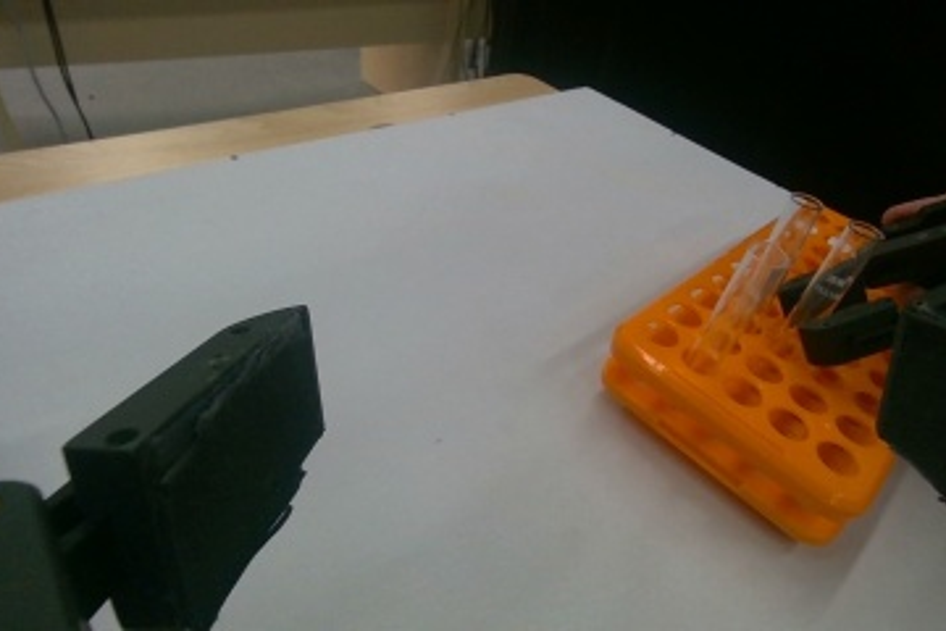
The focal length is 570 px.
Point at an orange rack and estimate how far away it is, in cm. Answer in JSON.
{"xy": [768, 419], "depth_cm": 24.5}
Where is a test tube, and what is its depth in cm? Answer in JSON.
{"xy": [852, 243], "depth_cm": 27.7}
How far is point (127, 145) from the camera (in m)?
0.434
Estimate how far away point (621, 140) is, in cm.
55.4
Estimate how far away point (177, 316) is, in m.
0.289
